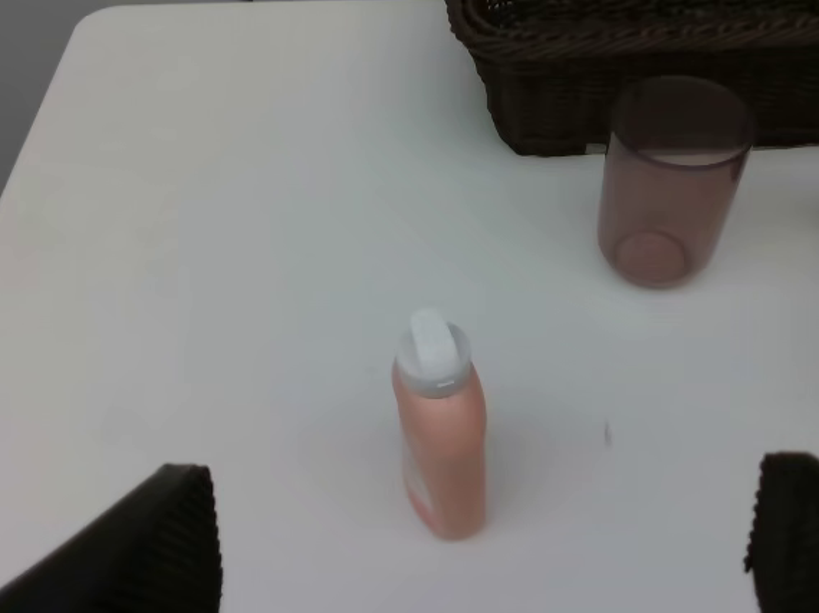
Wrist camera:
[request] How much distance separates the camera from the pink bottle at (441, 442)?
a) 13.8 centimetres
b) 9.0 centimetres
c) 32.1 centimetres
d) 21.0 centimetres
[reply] c
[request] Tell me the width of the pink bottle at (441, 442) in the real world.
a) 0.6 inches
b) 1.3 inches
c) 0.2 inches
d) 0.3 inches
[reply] b
